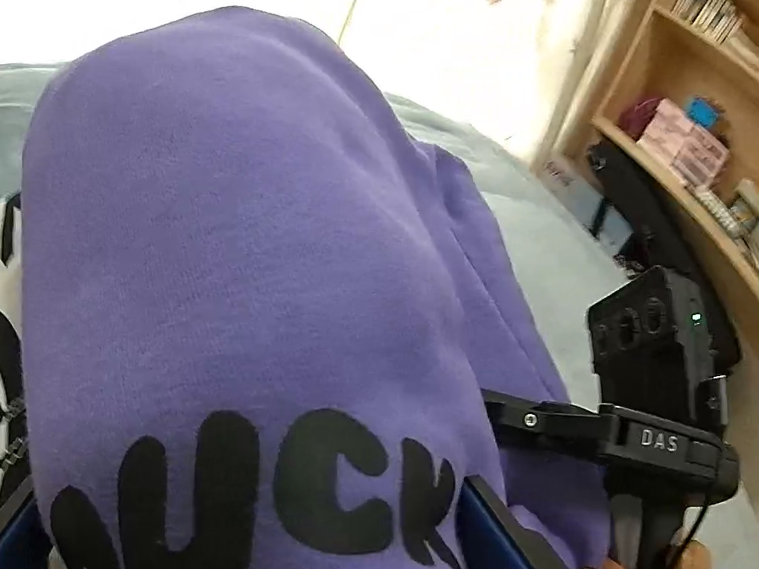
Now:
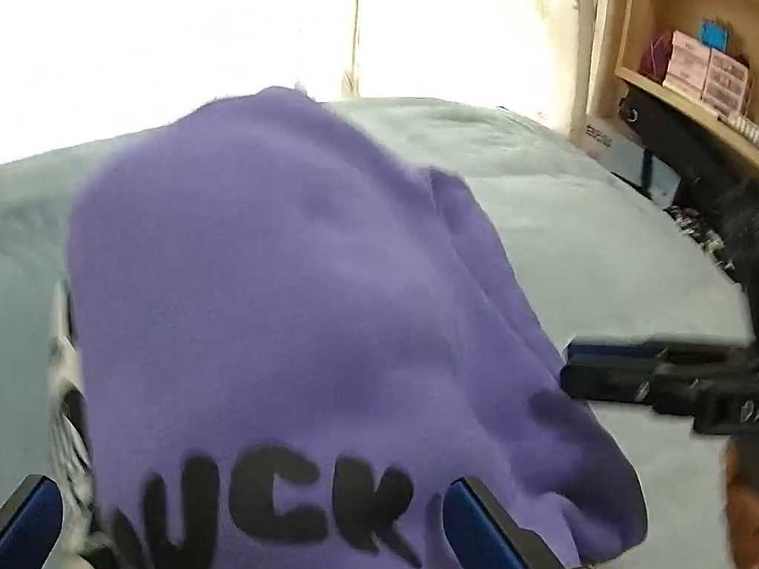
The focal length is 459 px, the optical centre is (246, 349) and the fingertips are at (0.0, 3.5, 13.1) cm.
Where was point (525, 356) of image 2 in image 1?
[517, 356]
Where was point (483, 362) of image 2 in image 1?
[477, 358]
